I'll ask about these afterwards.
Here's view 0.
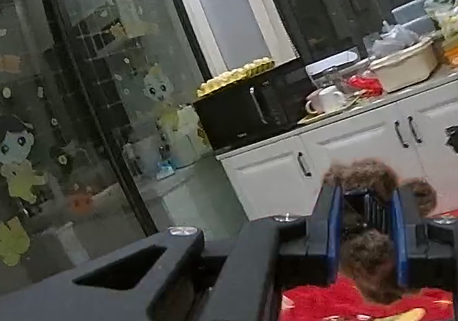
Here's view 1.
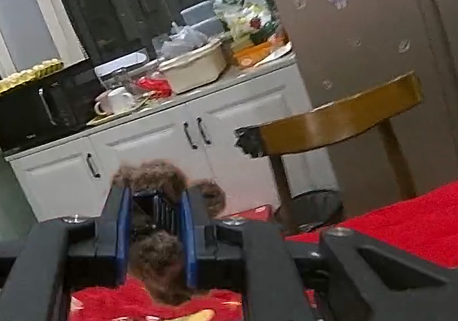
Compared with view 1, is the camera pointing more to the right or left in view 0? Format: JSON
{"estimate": "left"}
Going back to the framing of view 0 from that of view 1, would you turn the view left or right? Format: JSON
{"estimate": "left"}
